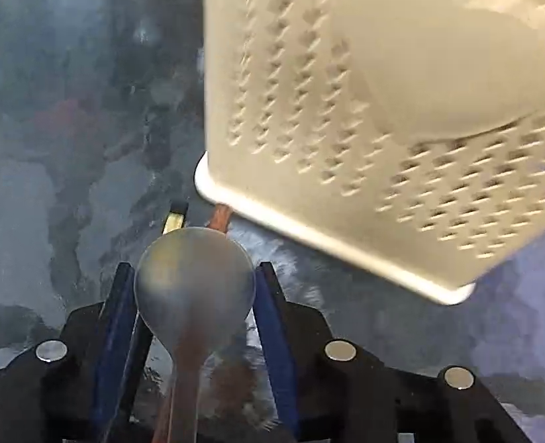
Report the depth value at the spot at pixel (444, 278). It's about 156 mm away.
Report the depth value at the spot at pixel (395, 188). It's about 128 mm away.
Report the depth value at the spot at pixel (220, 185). It's about 167 mm away.
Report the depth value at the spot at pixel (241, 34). It's about 102 mm away.
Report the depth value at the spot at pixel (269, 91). It's about 116 mm away.
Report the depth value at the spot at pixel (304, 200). It's about 152 mm away.
